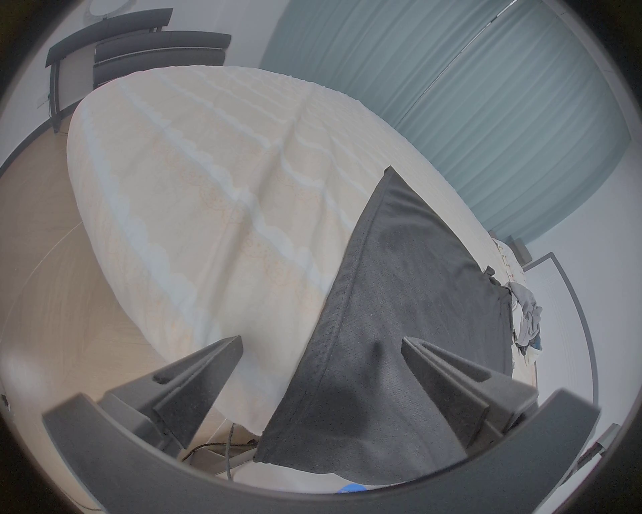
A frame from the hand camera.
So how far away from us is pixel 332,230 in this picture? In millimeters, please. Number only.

157

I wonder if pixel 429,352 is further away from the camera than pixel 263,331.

Nope

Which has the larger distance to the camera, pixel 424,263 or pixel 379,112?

pixel 379,112

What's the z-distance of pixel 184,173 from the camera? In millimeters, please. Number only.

108

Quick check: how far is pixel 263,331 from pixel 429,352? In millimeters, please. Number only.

88

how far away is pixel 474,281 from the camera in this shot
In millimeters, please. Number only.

295

